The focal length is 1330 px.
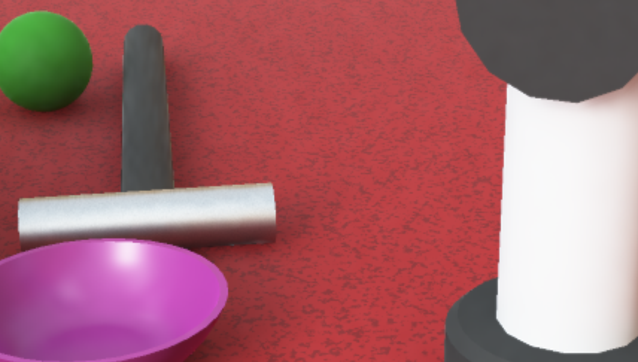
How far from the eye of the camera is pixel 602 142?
15.65 inches

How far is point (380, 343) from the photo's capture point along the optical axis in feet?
1.650

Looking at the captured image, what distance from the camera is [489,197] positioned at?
24.90 inches

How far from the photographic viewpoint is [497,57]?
38.9 centimetres

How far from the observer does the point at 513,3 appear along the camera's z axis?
1.250 ft

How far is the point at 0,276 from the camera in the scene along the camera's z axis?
505mm

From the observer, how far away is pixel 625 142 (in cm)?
39.9

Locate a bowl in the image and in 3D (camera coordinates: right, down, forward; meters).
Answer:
(88, 315), at (-0.090, 0.053, 0.515)

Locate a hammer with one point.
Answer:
(151, 181)

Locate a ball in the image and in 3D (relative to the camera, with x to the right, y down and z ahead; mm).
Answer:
(42, 61), at (-151, -65, 724)

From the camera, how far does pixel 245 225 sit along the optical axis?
57.2cm
